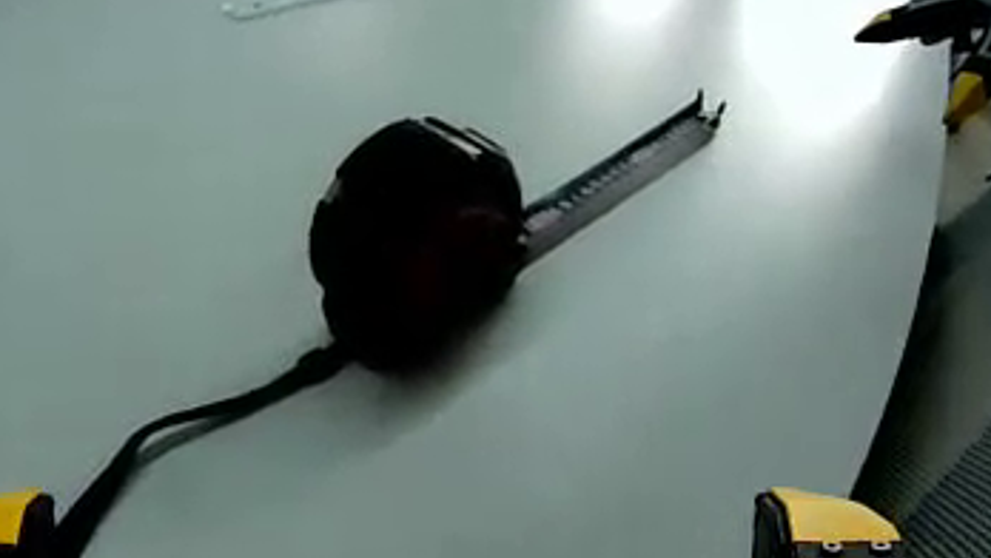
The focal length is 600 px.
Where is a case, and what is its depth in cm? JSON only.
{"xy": [411, 234], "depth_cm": 20.6}
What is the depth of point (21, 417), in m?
0.208
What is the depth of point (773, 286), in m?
0.300
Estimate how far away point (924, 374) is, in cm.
25.4
